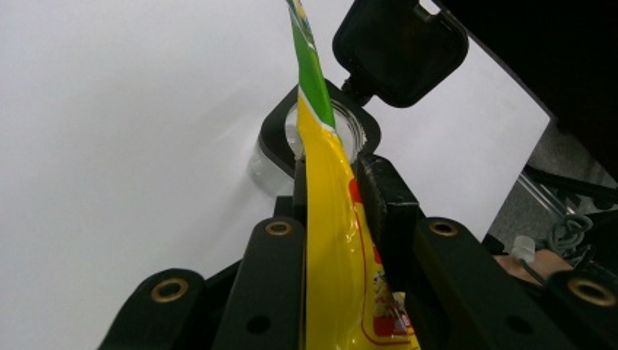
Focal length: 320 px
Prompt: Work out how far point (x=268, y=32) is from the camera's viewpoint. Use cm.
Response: 32.9 centimetres.

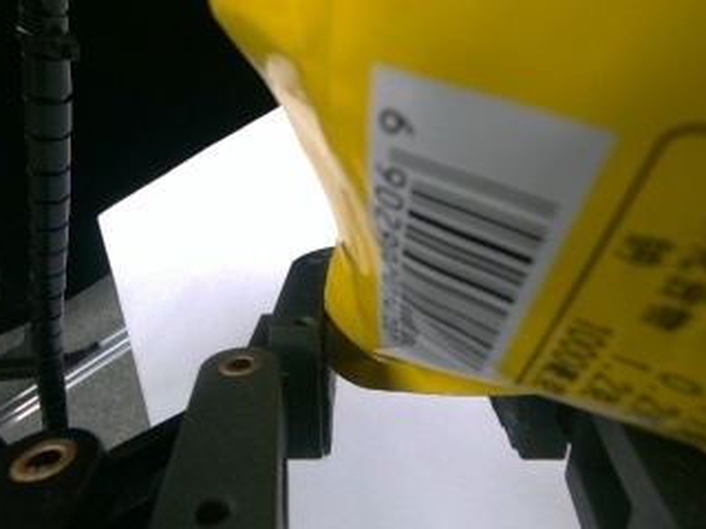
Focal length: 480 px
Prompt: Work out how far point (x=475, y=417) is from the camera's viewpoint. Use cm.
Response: 19.9 centimetres.

